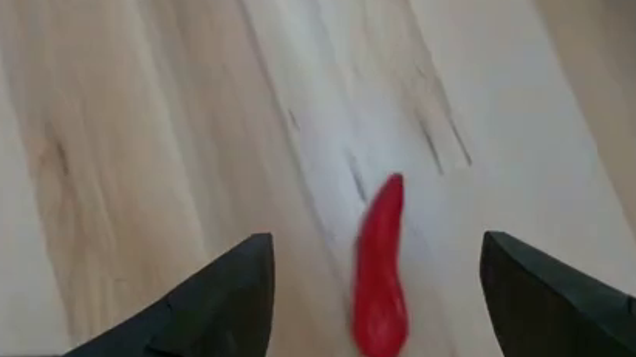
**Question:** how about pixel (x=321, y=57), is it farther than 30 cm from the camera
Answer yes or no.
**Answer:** No

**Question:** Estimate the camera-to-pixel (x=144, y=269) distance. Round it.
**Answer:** About 15 cm

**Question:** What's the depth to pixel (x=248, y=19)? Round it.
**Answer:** About 17 cm

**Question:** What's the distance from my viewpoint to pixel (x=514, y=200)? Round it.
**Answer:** About 16 cm

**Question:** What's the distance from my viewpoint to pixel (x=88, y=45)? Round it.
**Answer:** About 16 cm

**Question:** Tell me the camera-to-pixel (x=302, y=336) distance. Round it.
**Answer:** About 15 cm

